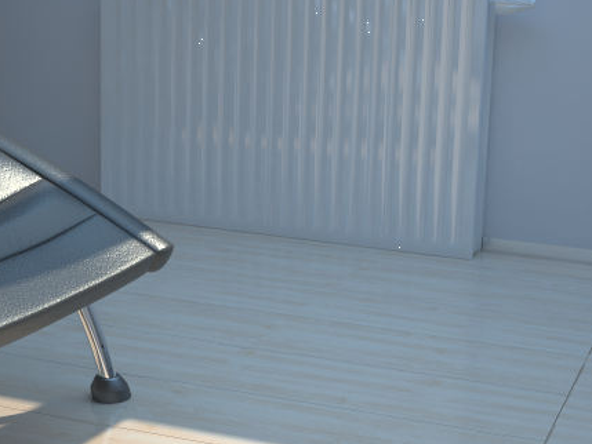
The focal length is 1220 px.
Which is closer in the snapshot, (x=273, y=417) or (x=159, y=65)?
(x=273, y=417)

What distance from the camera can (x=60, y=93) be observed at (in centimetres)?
402

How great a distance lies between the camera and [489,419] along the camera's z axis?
2.33 m

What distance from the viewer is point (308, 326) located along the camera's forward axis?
287cm

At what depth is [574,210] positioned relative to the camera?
11.3 ft

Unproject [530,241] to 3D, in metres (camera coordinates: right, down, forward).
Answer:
(0.68, 0.06, 3.53)

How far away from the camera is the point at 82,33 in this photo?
394 cm

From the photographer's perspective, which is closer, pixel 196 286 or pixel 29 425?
pixel 29 425

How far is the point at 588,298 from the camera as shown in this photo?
3132mm

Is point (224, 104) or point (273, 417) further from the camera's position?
point (224, 104)

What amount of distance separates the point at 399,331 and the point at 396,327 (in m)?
0.03

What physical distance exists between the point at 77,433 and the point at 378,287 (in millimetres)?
1136

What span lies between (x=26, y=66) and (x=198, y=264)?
1.10m

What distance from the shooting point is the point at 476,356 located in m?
2.68

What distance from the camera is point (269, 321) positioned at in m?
2.89

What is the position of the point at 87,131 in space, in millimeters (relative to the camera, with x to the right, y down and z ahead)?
(-667, -292, 4008)

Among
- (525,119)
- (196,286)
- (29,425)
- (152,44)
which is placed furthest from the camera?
(152,44)

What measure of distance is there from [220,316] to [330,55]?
3.12 ft

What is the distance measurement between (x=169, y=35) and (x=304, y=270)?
877 mm

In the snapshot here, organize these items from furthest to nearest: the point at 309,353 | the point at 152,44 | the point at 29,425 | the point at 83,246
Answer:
the point at 152,44, the point at 309,353, the point at 29,425, the point at 83,246

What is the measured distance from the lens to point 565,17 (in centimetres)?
336

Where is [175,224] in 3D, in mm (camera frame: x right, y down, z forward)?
(-366, 5, 3810)

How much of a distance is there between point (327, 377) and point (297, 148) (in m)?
1.19
